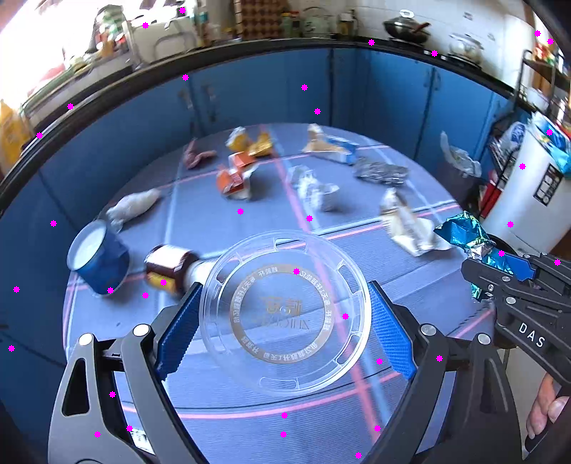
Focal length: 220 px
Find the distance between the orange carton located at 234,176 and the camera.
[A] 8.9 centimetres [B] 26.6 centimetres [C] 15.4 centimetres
[B] 26.6 centimetres
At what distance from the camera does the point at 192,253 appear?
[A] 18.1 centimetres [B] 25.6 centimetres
[A] 18.1 centimetres
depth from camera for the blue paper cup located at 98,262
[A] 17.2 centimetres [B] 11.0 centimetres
[A] 17.2 centimetres
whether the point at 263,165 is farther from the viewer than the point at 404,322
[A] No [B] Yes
[B] Yes
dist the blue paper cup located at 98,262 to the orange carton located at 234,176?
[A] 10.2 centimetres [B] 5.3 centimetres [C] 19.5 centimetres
[C] 19.5 centimetres
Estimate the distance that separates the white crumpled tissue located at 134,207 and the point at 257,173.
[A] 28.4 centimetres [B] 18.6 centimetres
[B] 18.6 centimetres
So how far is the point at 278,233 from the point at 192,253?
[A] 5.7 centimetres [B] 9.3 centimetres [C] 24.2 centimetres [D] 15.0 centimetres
[B] 9.3 centimetres
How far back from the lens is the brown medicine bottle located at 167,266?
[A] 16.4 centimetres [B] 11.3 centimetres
[A] 16.4 centimetres
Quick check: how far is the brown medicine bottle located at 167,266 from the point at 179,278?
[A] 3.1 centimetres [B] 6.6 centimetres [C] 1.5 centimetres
[C] 1.5 centimetres
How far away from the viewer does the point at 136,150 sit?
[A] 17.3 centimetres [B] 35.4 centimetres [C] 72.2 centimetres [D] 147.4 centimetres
[B] 35.4 centimetres
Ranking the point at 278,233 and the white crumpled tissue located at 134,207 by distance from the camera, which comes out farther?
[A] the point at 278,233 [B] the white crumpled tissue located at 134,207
[B] the white crumpled tissue located at 134,207
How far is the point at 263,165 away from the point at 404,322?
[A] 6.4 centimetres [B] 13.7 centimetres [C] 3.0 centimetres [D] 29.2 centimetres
[D] 29.2 centimetres
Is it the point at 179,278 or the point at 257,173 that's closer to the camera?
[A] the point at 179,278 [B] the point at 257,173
[A] the point at 179,278
